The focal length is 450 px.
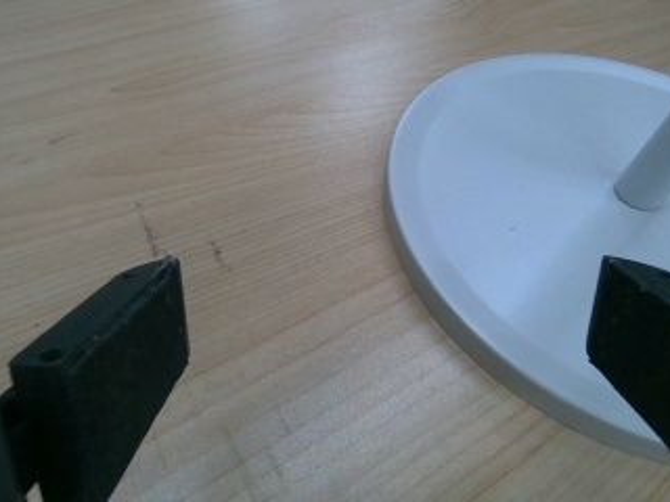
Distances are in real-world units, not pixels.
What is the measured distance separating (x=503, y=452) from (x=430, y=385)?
28 mm

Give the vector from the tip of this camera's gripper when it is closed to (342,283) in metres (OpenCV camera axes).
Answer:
(-0.008, 0.005, 0.052)

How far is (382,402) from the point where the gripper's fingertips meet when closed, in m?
0.049

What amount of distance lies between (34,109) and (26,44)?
60 mm

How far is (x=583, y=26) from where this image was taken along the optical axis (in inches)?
11.45

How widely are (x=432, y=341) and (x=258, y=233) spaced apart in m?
0.076

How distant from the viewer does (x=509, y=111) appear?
0.213m

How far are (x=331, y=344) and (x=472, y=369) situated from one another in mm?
47

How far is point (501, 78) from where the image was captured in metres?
0.228

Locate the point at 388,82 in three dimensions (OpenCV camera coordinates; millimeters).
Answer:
(28, -89, 240)

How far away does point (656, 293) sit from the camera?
0.251ft

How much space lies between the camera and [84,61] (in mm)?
234

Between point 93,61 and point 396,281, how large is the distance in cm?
19.7

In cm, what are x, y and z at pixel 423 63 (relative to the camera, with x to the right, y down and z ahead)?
(5.0, -10.5, 25.3)

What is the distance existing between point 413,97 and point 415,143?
52 mm

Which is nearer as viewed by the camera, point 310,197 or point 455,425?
point 455,425

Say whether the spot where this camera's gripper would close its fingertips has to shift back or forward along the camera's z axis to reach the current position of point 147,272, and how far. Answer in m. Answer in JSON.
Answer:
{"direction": "back", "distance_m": 0.030}

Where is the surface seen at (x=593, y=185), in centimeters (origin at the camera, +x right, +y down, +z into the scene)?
(10.8, -2.8, 18.8)

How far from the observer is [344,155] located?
0.669 feet

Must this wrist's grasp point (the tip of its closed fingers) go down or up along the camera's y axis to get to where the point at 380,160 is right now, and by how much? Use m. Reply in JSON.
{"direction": "up", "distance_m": 0.047}

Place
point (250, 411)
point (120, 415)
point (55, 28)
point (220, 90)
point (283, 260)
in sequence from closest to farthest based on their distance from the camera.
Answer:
1. point (120, 415)
2. point (250, 411)
3. point (283, 260)
4. point (220, 90)
5. point (55, 28)

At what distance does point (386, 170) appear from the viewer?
18.7 cm

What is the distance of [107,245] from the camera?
167 mm

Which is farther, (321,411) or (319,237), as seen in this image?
(319,237)

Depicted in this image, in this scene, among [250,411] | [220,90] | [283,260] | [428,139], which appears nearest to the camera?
[250,411]

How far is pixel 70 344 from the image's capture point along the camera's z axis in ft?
0.199
